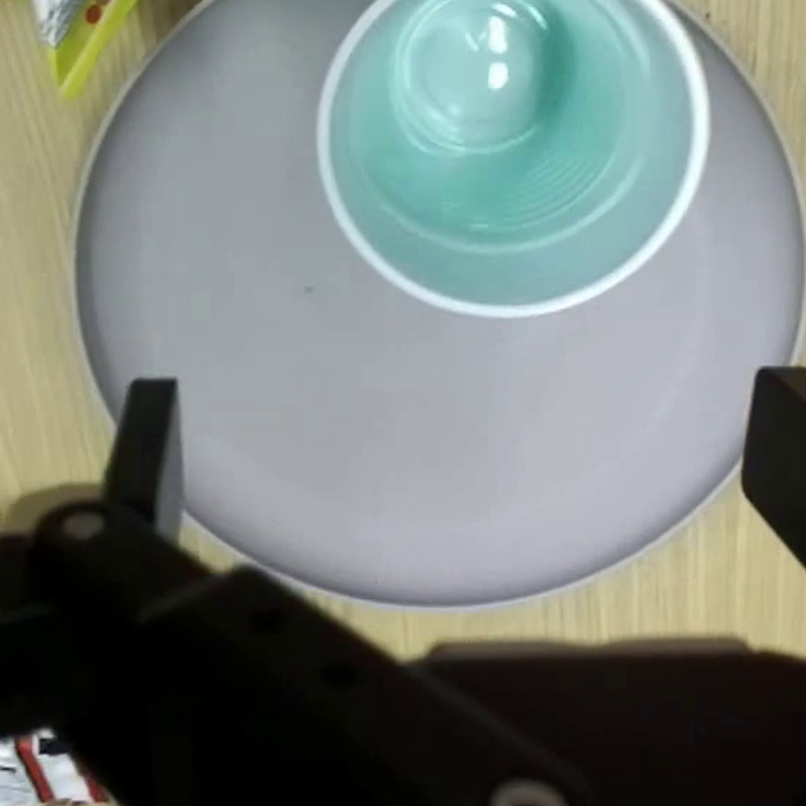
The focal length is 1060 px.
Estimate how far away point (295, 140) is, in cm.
38.3
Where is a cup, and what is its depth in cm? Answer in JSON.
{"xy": [510, 127], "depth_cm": 37.2}
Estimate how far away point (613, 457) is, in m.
0.406
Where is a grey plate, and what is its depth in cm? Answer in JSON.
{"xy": [257, 295], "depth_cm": 40.3}
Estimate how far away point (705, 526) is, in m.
0.414
